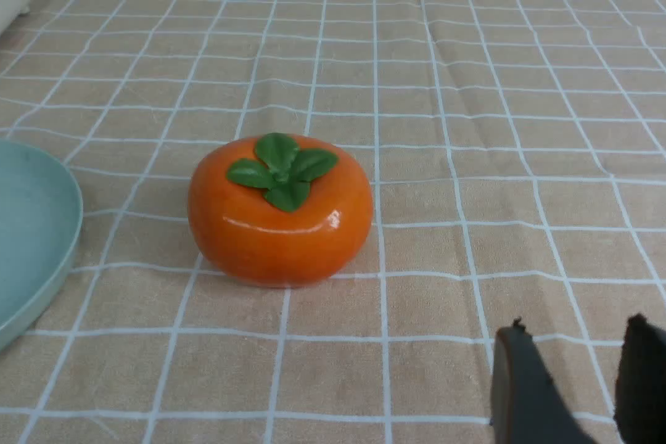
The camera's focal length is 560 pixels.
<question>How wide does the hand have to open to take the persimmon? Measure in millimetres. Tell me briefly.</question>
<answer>To fit around the persimmon, the fingers should spread 86 millimetres.</answer>
